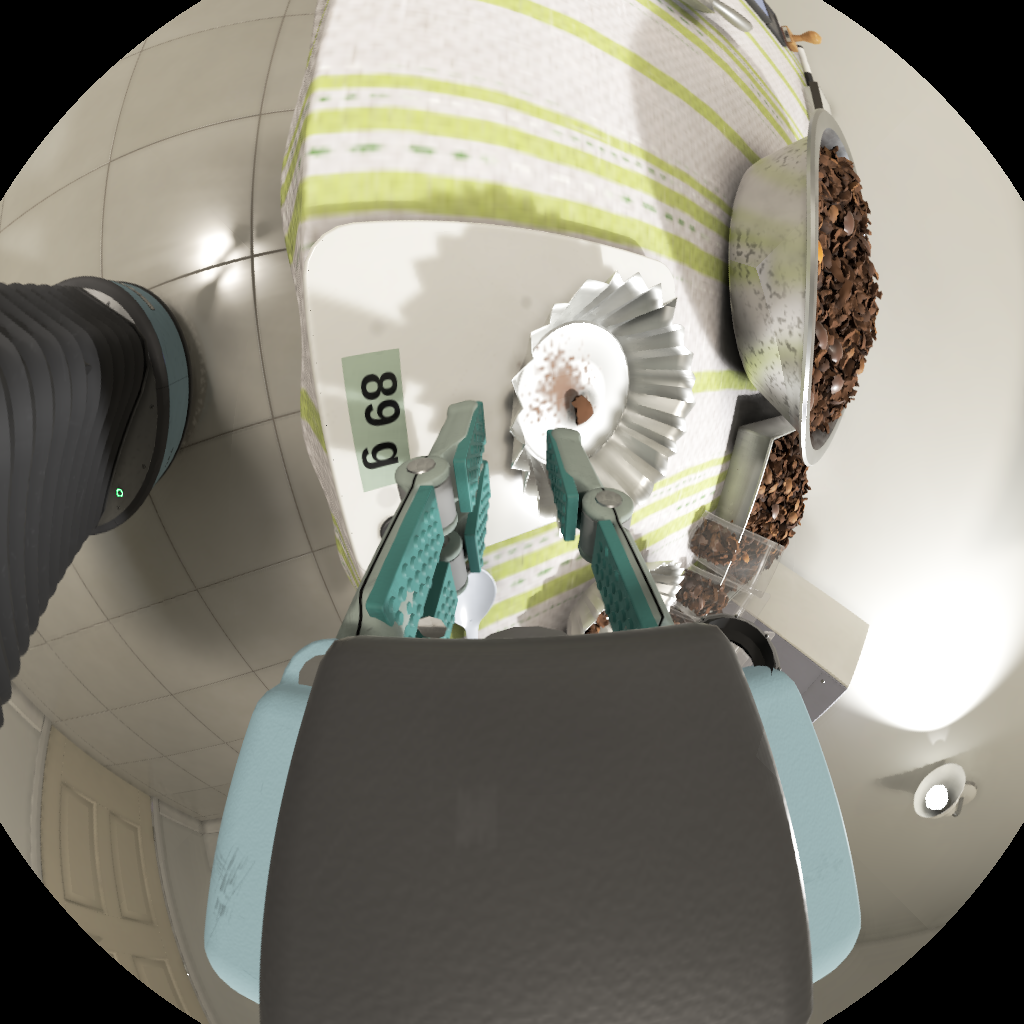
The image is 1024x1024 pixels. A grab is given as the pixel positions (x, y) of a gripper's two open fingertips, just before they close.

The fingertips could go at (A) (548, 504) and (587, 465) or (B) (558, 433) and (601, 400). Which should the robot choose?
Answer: B

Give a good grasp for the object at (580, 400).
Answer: [[556, 419], [599, 397]]

